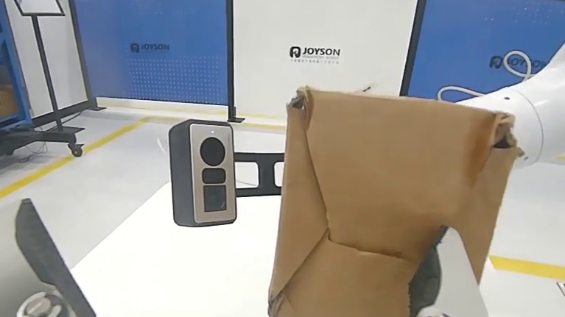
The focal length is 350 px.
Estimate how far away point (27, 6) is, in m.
2.337
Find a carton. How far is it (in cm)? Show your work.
Position in the image: (390, 212)
Edge pixels: (280, 211), (493, 232)
Apparent size = sqrt((493 - 280)**2 + (232 - 211)**2) = 214 px
Actual size ~ 7.3 cm
Distance = focal length * actual size / apparent size = 350 * 7.3 / 214 = 11.9 cm
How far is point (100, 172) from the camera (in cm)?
224.7
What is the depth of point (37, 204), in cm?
188.3
